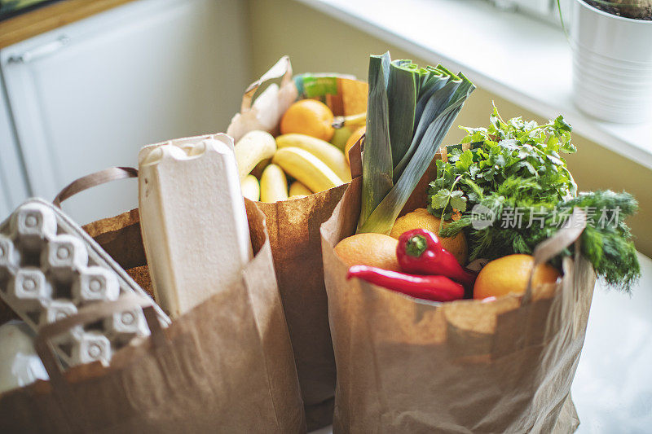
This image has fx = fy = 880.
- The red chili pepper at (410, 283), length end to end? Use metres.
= 0.109
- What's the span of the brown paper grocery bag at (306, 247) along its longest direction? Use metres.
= 0.403
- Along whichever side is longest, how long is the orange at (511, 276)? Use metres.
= 0.079
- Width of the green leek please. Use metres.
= 0.080
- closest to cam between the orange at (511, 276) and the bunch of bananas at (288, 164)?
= orange
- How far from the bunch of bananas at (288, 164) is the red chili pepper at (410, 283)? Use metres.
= 0.328
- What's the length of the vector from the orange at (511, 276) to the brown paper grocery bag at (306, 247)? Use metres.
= 0.236
